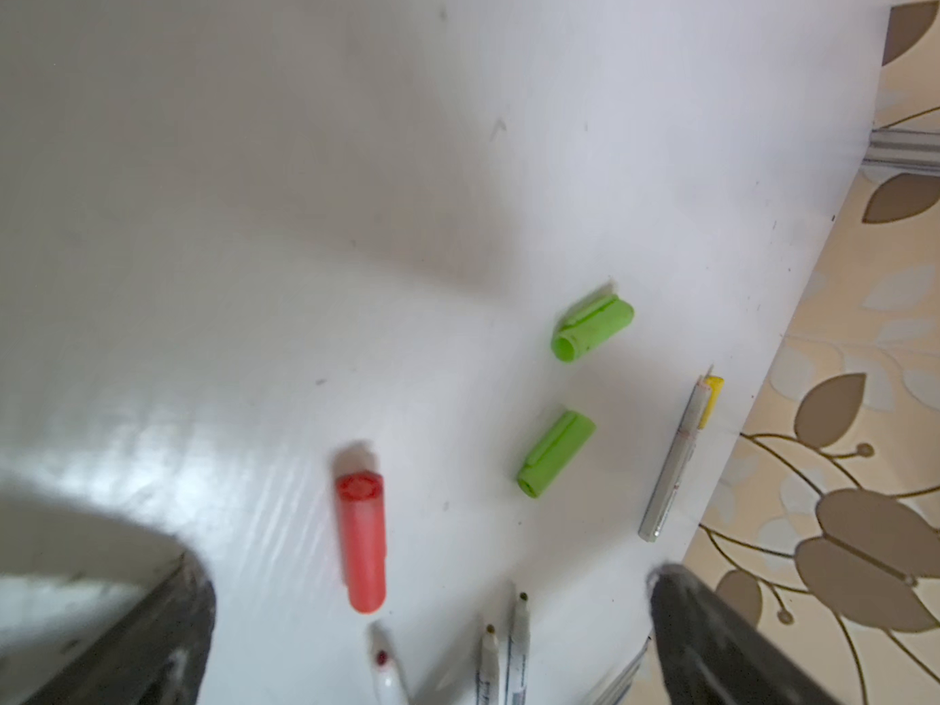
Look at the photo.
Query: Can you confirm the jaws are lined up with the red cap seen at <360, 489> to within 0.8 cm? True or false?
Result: false
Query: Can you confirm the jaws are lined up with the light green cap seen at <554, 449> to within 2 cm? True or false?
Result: false
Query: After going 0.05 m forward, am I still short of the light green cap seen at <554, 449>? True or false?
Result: true
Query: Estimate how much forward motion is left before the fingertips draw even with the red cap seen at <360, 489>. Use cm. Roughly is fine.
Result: 2 cm
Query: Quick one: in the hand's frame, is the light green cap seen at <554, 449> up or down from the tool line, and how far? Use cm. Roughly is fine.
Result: down 4 cm
